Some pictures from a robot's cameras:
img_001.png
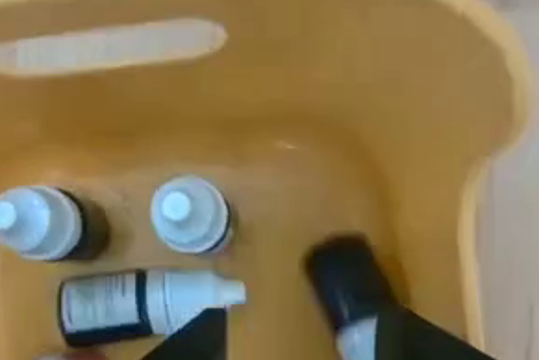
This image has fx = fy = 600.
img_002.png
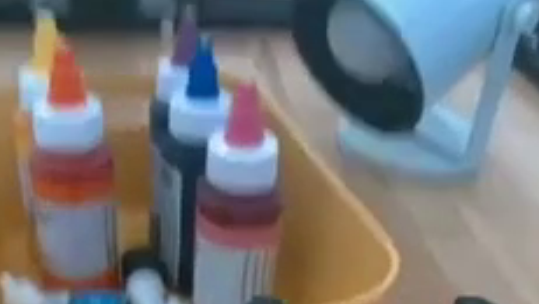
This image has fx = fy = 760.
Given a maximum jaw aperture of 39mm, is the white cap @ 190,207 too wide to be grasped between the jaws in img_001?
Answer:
no
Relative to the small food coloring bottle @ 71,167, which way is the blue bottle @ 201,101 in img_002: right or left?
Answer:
right
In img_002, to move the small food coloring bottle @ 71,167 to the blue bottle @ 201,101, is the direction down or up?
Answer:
up
